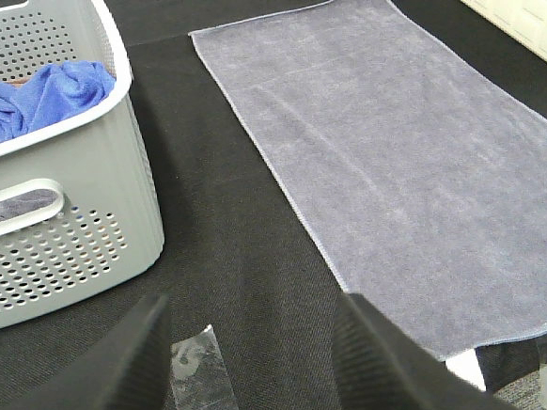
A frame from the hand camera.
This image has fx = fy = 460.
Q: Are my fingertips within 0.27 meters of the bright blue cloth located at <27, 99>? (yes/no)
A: No.
